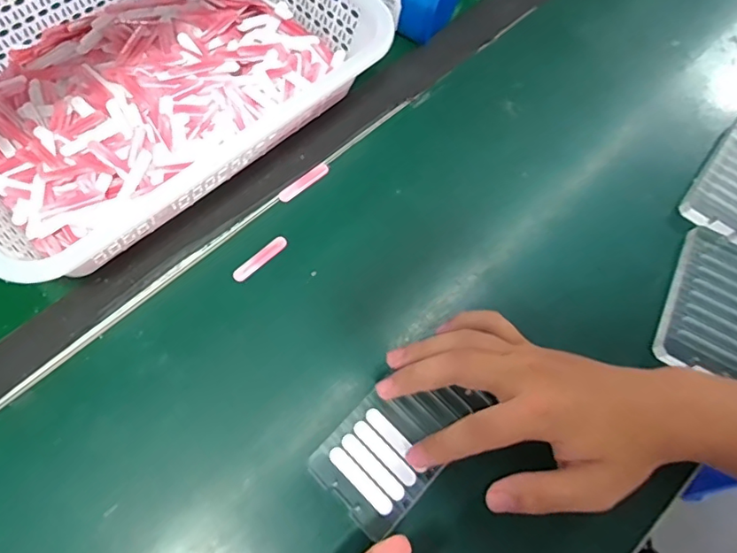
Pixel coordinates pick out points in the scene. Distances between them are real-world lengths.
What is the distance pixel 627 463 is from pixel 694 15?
1.671 ft

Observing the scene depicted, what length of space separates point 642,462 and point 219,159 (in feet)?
1.171

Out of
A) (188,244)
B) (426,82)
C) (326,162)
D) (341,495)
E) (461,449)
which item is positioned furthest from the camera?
(426,82)

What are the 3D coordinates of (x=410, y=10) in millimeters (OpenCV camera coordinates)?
(38, -253, 495)

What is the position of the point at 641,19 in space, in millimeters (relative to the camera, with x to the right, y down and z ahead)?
(280, -270, 579)

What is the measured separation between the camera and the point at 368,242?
42.9cm

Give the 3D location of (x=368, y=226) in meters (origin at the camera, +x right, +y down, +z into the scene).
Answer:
(-0.002, -0.042, 0.436)

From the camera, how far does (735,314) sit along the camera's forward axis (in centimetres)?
45.2

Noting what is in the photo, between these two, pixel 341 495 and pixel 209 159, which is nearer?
pixel 341 495

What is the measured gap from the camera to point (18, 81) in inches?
16.50

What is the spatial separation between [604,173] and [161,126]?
0.391 meters

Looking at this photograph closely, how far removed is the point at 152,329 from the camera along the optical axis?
38.0 cm

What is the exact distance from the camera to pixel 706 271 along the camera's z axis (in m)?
0.462

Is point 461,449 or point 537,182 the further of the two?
point 537,182

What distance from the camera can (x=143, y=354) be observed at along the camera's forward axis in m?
0.373

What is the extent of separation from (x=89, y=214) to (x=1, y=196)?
72 millimetres

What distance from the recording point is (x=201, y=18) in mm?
462

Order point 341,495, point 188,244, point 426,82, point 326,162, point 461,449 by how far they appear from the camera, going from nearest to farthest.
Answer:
1. point 461,449
2. point 341,495
3. point 188,244
4. point 326,162
5. point 426,82

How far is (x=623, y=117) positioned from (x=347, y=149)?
0.259 meters

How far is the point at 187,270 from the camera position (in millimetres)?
403

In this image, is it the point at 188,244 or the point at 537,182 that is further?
the point at 537,182

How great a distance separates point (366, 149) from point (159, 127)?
18.1 centimetres

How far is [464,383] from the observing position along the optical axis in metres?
0.333
